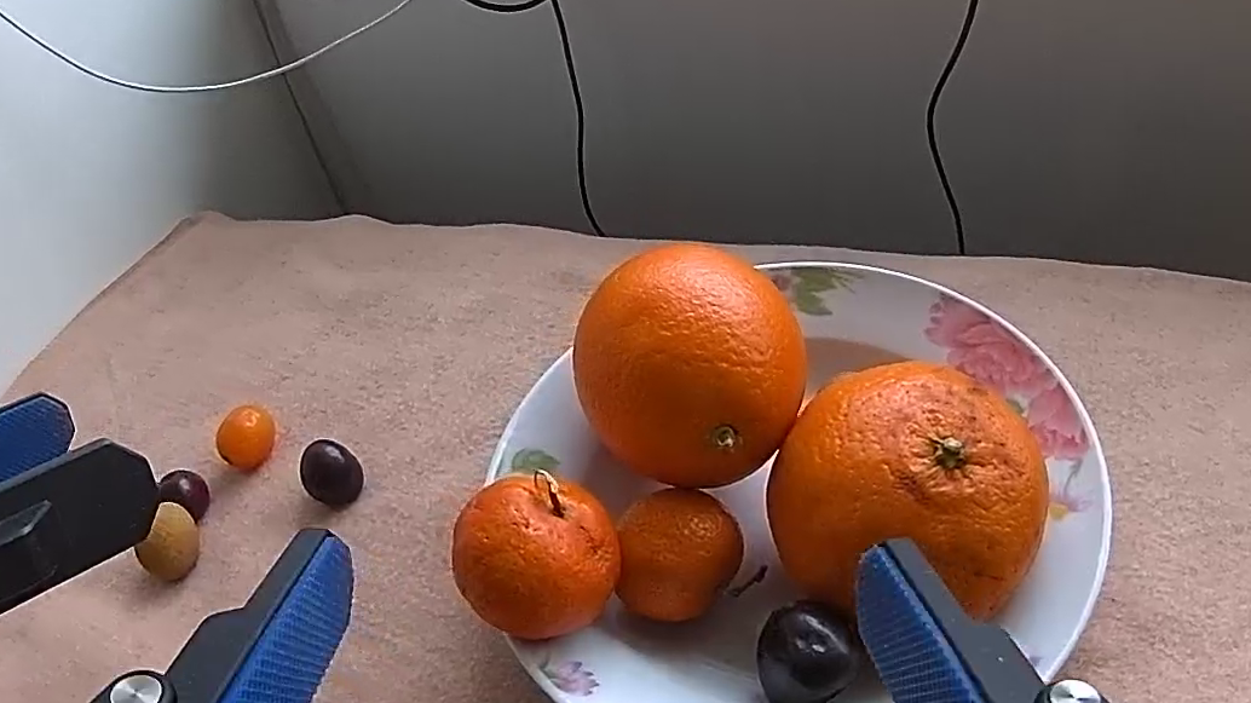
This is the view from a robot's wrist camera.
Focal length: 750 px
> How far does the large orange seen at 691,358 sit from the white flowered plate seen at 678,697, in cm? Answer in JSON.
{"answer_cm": 8.4}
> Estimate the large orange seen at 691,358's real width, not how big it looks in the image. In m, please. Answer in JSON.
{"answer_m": 0.063}
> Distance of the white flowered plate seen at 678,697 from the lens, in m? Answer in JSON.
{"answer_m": 0.167}
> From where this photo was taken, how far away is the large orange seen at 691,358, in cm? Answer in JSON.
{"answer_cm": 17.9}
